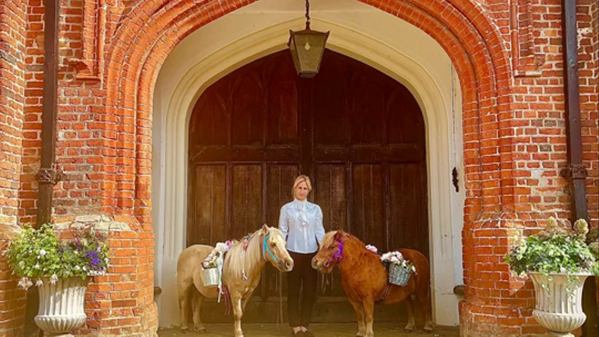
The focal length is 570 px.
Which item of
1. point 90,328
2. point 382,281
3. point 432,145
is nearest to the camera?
point 90,328

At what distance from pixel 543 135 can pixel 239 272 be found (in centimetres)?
359

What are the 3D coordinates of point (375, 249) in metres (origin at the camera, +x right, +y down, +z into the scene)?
(0.91, 0.97, 6.87)

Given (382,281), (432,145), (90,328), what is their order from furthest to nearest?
(432,145)
(382,281)
(90,328)

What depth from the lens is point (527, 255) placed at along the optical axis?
5.27m

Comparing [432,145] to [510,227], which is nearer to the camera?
[510,227]

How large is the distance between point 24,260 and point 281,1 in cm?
451

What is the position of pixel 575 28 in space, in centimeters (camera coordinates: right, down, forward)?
(287, -146, 598)

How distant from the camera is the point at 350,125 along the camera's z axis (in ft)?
27.3

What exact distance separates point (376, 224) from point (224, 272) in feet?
8.04

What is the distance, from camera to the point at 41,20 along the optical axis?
6043 mm

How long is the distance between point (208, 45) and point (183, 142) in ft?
4.47

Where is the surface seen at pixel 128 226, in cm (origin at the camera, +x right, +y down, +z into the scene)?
(-173, 59, 584)

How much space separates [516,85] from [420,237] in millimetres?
2805

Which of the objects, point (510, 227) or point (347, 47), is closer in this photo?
point (510, 227)

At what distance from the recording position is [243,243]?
6.70 metres

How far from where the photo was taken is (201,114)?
27.3 ft

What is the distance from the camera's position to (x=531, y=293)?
5688 millimetres

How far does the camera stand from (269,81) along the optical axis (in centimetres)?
838

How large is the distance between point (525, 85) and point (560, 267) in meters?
1.98

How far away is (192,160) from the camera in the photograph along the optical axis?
26.9ft

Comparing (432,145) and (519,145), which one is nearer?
(519,145)

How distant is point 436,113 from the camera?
309 inches
